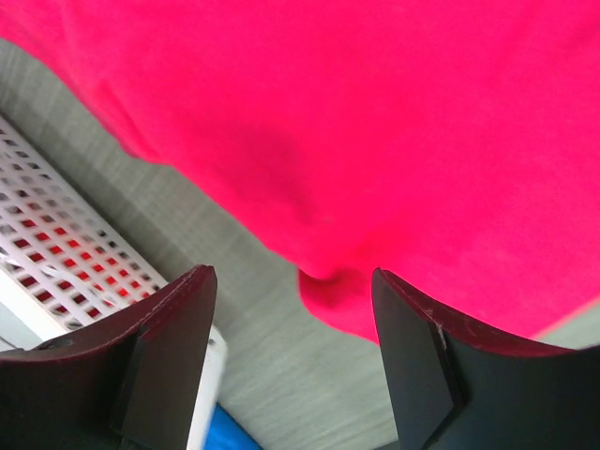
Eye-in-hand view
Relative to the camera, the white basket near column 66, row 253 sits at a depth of 0.21 meters.
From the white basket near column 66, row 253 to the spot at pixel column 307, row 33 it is 0.18 meters.
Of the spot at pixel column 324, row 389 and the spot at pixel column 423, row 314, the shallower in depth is the spot at pixel column 423, row 314.
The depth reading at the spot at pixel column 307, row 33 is 0.18 meters.
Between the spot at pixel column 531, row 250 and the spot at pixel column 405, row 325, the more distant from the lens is the spot at pixel column 531, row 250.
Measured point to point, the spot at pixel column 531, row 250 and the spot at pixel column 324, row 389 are 0.18 meters apart.
